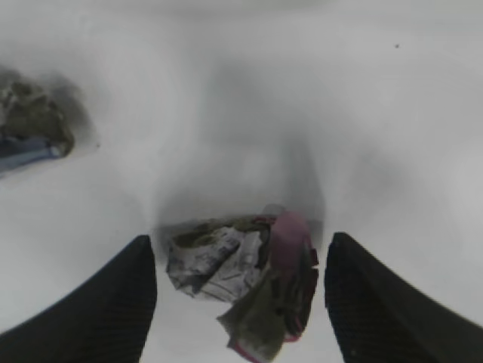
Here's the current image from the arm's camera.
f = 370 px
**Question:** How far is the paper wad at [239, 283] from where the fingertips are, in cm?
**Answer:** 1.2

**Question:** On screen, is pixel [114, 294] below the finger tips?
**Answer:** yes

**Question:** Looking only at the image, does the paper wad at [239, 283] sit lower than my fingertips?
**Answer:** yes

